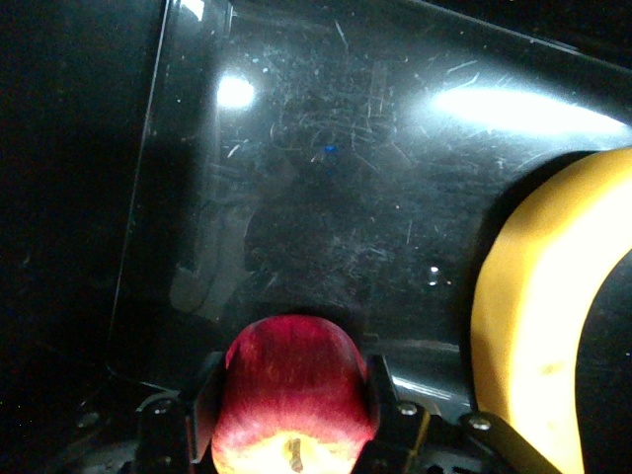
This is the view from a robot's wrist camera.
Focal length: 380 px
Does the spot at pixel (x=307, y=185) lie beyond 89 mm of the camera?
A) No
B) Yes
B)
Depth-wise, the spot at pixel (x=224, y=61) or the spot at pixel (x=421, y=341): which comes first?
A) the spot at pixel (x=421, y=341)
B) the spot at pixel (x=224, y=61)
B)
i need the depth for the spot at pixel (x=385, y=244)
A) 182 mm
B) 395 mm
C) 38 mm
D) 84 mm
A)
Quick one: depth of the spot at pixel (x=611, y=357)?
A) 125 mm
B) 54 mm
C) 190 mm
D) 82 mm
C)
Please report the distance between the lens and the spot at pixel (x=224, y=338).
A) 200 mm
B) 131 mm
A)
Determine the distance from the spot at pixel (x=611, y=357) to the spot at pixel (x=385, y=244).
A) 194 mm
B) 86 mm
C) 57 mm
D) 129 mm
D)
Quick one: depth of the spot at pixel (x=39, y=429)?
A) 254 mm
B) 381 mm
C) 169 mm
C)
